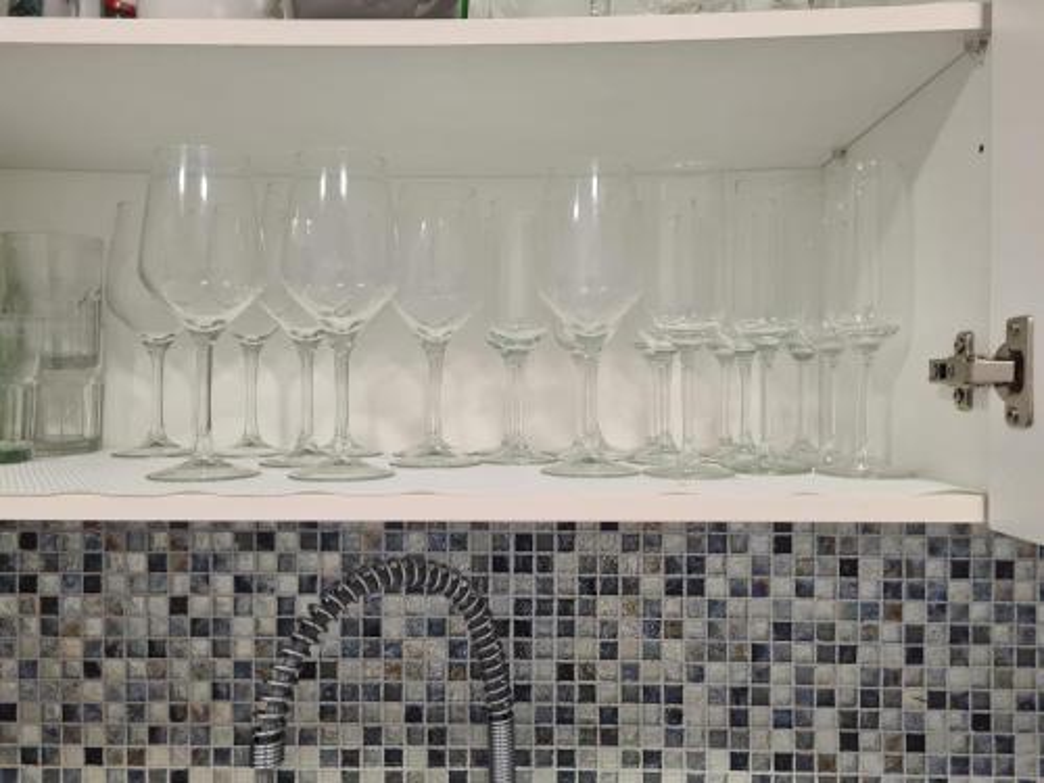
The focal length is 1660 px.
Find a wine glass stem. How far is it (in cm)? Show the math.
Position in the image: (203, 395)
Edges: (203, 333), (203, 458)
Apparent size = 458 - 333 = 125 px
Physical size ≈ 9.0 cm
Distance = focal length * physical size / apparent size = 1660 * 9.0 / 125 = 119.5 cm
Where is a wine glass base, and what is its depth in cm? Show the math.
Position in the image: (203, 470)
Edges: (147, 477), (257, 470)
Apparent size = sqrt((257 - 147)^2 + (477 - 470)^2) = 110 px
Physical size ≈ 7.8 cm
Distance = focal length * physical size / apparent size = 1660 * 7.8 / 110 = 117.7 cm
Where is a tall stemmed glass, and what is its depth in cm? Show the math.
Position in the image: (203, 268)
Edges: (199, 147), (207, 477)
Apparent size = sqrt((207 - 199)^2 + (477 - 147)^2) = 330 px
Physical size ≈ 22.7 cm
Distance = focal length * physical size / apparent size = 1660 * 22.7 / 330 = 114.2 cm
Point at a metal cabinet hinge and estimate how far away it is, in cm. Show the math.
Position in the image: (992, 372)
Edges: (930, 368), (1032, 374)
Apparent size = sqrt((1032 - 930)^2 + (374 - 368)^2) = 102 px
Physical size ≈ 6.5 cm
Distance = focal length * physical size / apparent size = 1660 * 6.5 / 102 = 105.8 cm
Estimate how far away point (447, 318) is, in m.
1.213
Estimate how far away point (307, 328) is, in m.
1.201
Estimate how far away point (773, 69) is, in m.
1.157
